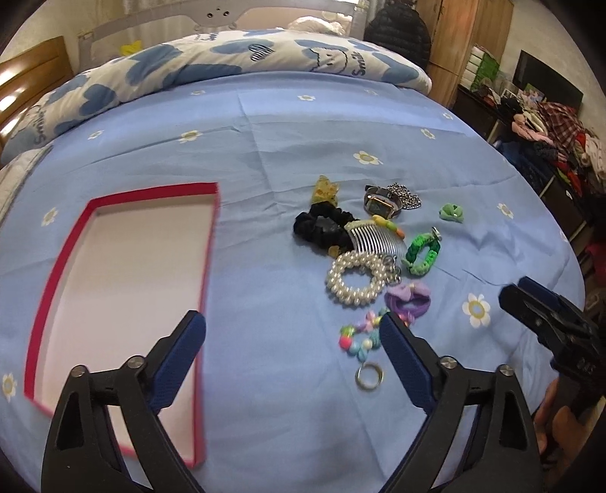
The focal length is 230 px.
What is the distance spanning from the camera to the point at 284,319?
19.7 centimetres

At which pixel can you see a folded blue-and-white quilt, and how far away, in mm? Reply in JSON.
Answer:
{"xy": [227, 61], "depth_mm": 567}

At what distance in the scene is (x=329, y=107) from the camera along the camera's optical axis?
50.2cm

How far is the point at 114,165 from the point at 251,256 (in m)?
0.347

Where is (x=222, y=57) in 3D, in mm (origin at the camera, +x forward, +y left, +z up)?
(557, 231, 640)

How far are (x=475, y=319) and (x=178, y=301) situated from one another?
31.1 centimetres

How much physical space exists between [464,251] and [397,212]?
0.369ft

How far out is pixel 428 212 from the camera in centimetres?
30.7

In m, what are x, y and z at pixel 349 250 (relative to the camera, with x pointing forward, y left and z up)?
(0.238, -0.059, 0.000)

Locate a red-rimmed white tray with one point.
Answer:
(57, 288)

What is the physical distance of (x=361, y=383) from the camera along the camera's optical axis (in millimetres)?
162

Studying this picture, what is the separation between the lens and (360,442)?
12.8 cm

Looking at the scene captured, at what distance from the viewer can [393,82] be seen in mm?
770

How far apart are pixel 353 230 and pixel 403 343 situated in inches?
6.56

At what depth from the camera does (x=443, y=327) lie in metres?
0.192

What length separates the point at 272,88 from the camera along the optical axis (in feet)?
1.868

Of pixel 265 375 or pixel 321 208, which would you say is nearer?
pixel 265 375

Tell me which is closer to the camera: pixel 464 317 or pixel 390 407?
pixel 390 407

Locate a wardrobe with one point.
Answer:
[455,38]

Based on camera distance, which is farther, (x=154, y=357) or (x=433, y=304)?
(x=433, y=304)
